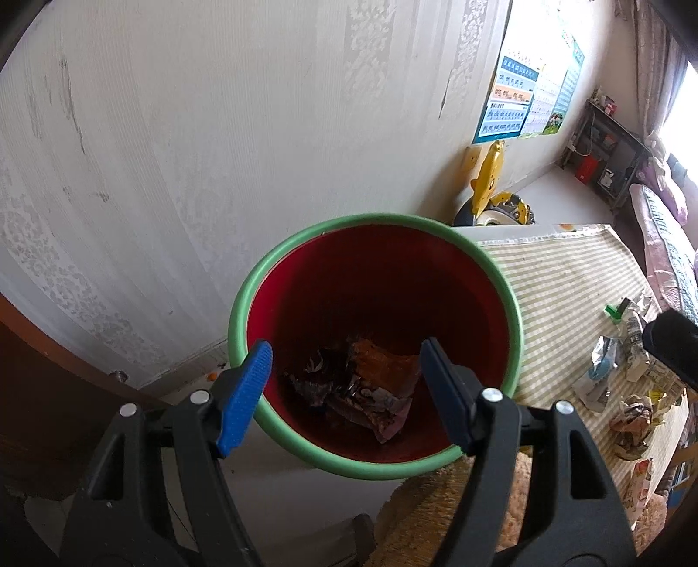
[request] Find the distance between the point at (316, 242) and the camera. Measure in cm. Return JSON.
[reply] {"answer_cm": 26.7}
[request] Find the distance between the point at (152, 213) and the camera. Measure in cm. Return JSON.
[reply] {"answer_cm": 27.2}
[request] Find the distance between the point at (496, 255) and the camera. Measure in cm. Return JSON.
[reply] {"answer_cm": 29.0}
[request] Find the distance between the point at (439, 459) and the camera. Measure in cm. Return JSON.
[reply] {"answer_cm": 13.8}
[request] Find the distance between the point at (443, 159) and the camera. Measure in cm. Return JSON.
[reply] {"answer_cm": 59.4}
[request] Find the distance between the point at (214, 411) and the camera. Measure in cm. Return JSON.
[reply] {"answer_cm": 6.9}
